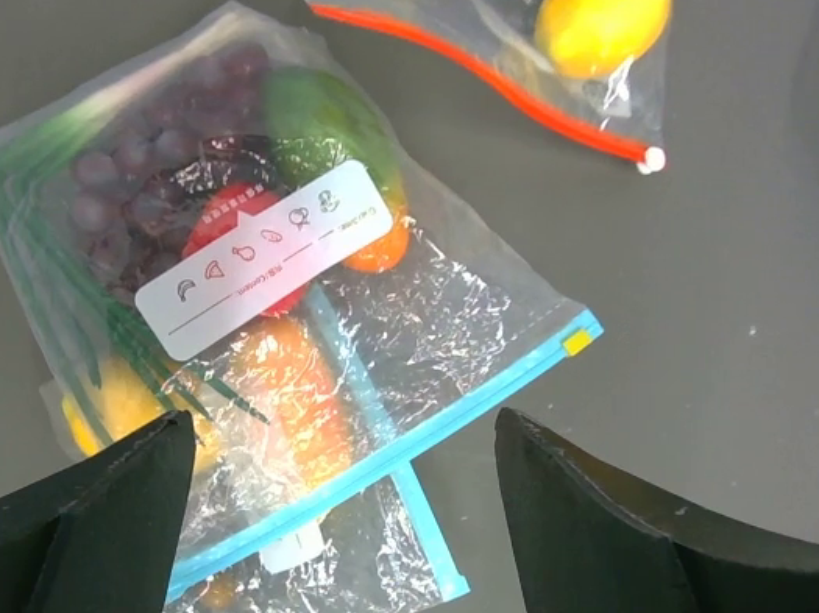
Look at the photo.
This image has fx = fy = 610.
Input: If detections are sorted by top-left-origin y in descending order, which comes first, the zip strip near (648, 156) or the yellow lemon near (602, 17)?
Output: the zip strip
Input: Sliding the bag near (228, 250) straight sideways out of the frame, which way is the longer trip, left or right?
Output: right
